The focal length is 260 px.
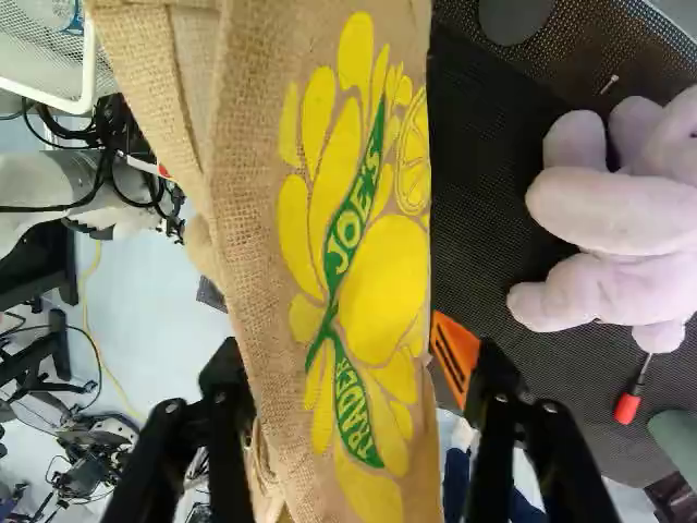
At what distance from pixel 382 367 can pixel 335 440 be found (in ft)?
0.302

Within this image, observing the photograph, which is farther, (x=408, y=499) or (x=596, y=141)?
(x=596, y=141)

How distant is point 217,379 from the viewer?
0.389 feet

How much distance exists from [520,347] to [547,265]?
0.152 m

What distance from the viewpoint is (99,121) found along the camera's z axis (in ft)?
1.666

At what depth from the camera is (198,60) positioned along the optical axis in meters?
0.089

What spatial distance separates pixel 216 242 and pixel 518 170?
366 millimetres

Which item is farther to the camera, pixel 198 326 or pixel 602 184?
pixel 198 326

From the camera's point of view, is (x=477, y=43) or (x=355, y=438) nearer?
(x=355, y=438)

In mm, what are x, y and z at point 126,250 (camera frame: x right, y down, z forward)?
(-1054, -104, 1171)

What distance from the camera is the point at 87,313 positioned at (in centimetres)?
133.2

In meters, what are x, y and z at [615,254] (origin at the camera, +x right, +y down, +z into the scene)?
(0.259, -0.019, 0.257)

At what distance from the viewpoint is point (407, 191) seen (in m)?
0.257

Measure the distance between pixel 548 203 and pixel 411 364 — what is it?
0.795 ft

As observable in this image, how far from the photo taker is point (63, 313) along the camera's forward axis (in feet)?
4.406

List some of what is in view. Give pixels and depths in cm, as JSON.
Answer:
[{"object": "bag", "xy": [370, 283], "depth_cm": 24.8}]

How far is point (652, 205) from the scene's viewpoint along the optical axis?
0.606ft

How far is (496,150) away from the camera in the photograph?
0.321 m
